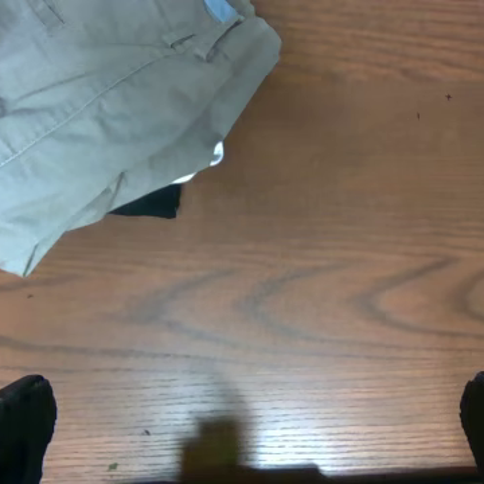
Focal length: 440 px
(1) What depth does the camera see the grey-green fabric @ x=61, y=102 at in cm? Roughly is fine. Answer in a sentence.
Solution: The grey-green fabric @ x=61, y=102 sits about 28 cm away.
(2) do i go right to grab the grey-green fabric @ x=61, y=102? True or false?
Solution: False.
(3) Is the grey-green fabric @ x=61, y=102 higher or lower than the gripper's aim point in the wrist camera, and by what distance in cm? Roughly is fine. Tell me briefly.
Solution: 3 cm up.
